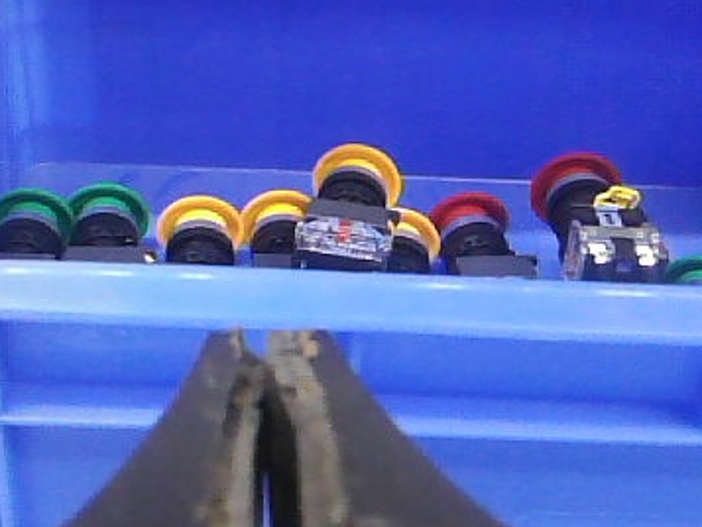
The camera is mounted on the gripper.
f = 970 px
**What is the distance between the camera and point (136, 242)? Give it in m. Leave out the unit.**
0.39

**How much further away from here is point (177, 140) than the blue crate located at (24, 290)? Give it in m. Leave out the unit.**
0.32

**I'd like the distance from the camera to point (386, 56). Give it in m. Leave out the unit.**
0.46

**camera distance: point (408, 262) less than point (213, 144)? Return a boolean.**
true

